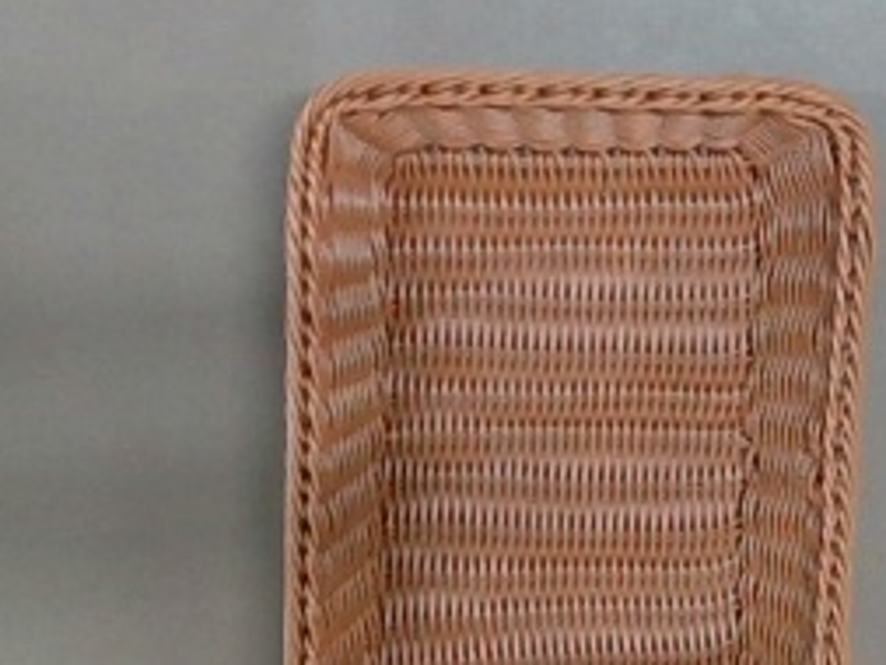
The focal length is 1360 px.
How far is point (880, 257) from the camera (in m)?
0.631
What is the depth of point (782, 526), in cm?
61.5
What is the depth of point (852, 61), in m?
0.621
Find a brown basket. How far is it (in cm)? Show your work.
Location: (583, 292)
Edge pixels: (292, 460), (856, 460)
Size in the image = 856 - 292 = 564 px
Physical size ≈ 24.1 cm
Distance = focal length · physical size / size in the image = 1360 · 24.1 / 564 = 58.1 cm
